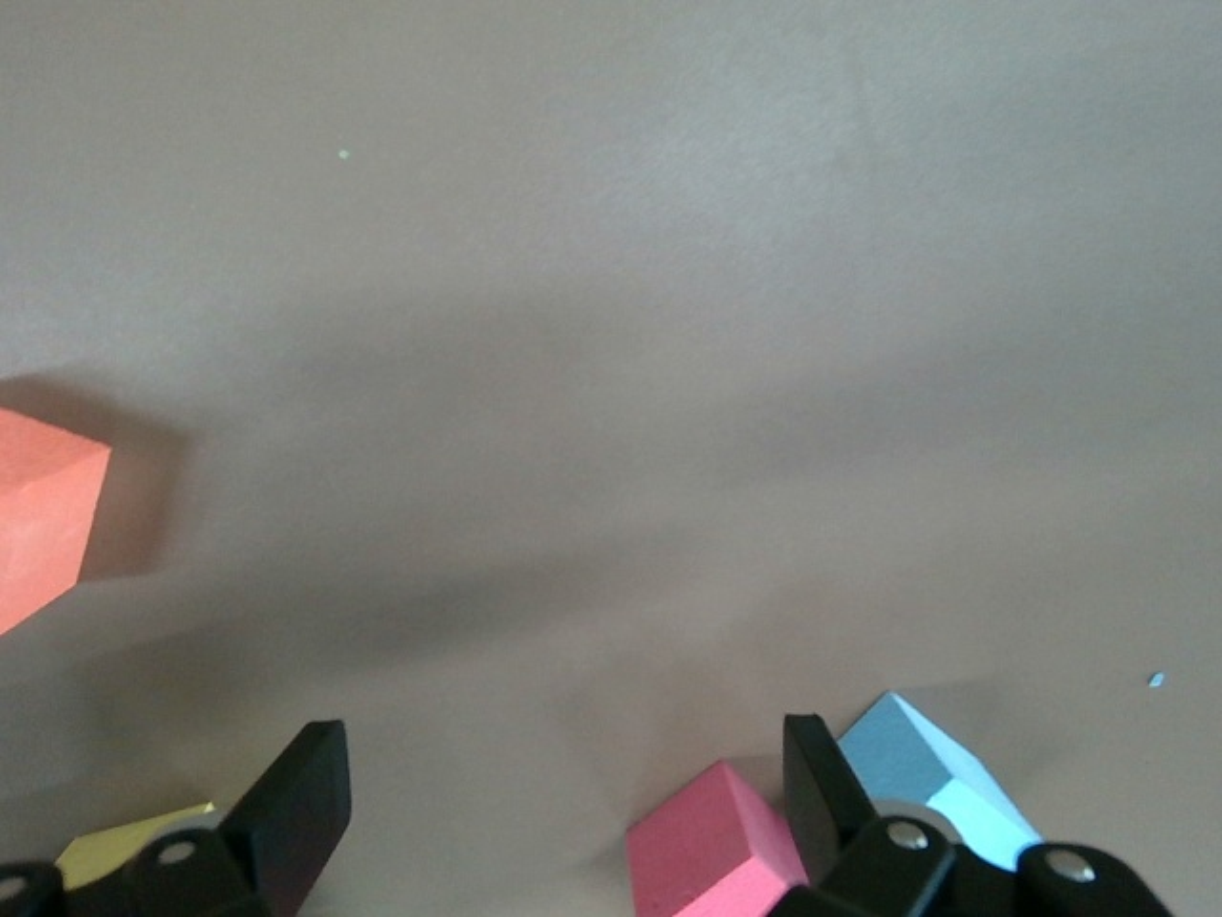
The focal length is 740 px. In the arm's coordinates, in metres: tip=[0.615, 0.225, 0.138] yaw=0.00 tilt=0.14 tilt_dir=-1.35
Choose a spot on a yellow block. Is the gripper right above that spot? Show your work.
Yellow block: pixel (96, 854)
Going straight down, the gripper lands at: (573, 521)
Gap right in the image ~ -0.207 m
Gap up in the image ~ -0.139 m
Image right, in the arm's axes = (cos(yaw), sin(yaw)) = (cos(0.00), sin(0.00)) = (1.000, 0.000)
Image up, in the arm's axes = (-sin(yaw), cos(yaw)) = (0.000, 1.000)
Move = gap right * image right + gap up * image up = -0.207 * (1.000, 0.000) + (-0.139) * (0.000, 1.000) = (-0.207, -0.139) m
New position = tip + move = (0.615, 0.225) + (-0.207, -0.139) = (0.408, 0.086) m
Distance to move = sqrt((-0.207)**2 + (-0.139)**2) = 0.249 m
Lined up (within 0.02 m)? 0.249 >= 0.02, so no
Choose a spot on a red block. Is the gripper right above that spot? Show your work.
Red block: pixel (52, 469)
Going straight down, the gripper lands at: (573, 521)
Gap right in the image ~ -0.179 m
Gap up in the image ~ 0.036 m
Image right, in the arm's axes = (cos(yaw), sin(yaw)) = (cos(0.00), sin(0.00)) = (1.000, 0.000)
Image up, in the arm's axes = (-sin(yaw), cos(yaw)) = (0.000, 1.000)
Move = gap right * image right + gap up * image up = -0.179 * (1.000, 0.000) + 0.036 * (0.000, 1.000) = (-0.179, 0.036) m
New position = tip + move = (0.615, 0.225) + (-0.179, 0.036) = (0.436, 0.261) m
Distance to move = sqrt((-0.179)**2 + 0.036**2) = 0.183 m
Lined up (within 0.02 m)? 0.183 >= 0.02, so no
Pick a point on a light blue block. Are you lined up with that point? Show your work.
Light blue block: pixel (902, 755)
Going straight down, the gripper lands at: (573, 521)
Gap right in the image ~ 0.133 m
Gap up in the image ~ -0.096 m
Image right, in the arm's axes = (cos(yaw), sin(yaw)) = (cos(0.00), sin(0.00)) = (1.000, 0.000)
Image up, in the arm's axes = (-sin(yaw), cos(yaw)) = (0.000, 1.000)
Move = gap right * image right + gap up * image up = 0.133 * (1.000, 0.000) + (-0.096) * (0.000, 1.000) = (0.133, -0.096) m
New position = tip + move = (0.615, 0.225) + (0.133, -0.096) = (0.748, 0.129) m
Distance to move = sqrt(0.133**2 + (-0.096)**2) = 0.164 m
Lined up (within 0.02 m)? 0.164 >= 0.02, so no
